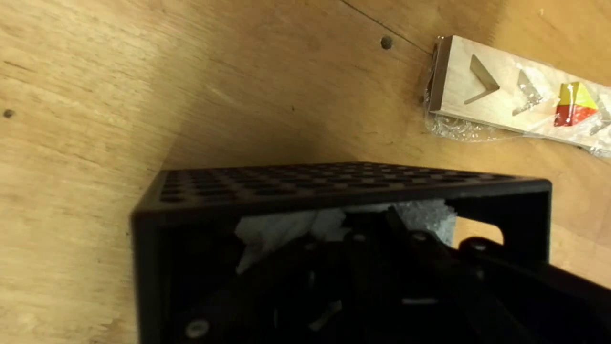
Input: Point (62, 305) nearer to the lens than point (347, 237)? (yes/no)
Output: No.
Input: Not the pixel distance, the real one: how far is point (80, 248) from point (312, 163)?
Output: My estimate is 5.6 inches.
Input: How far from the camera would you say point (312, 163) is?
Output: 9.2 inches, roughly.
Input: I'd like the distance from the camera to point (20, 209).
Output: Maybe 7.1 inches.
